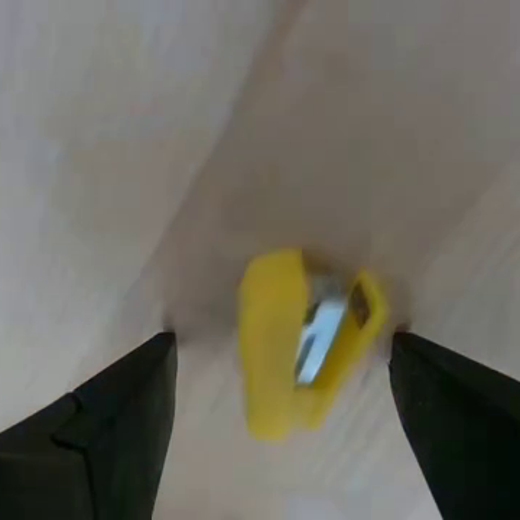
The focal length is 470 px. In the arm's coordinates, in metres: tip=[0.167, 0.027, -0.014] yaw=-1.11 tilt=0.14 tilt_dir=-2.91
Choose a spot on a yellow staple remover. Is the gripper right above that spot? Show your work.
Yellow staple remover: pixel (304, 340)
Spot straight below the gripper: (279, 347)
Error right in the picture: about 0.004 m
Error up in the picture: about 0.009 m
Picture right, in the arm's axes = (cos(yaw), sin(yaw)) = (cos(-1.11), sin(-1.11)) = (0.445, -0.896)
Picture up, in the arm's axes = (-sin(yaw), cos(yaw)) = (0.896, 0.445)
Move = error right * picture right + error up * picture up = 0.004 * (0.445, -0.896) + 0.009 * (0.896, 0.445) = (0.010, 0.000) m
Target = tip + move = (0.167, 0.027) + (0.010, 0.000) = (0.177, 0.027) m
Length of the move = sqrt(0.010^2 + 0.000^2) = 0.010 m
Lined up (within 0.02 m)? 0.010 < 0.02, so yes
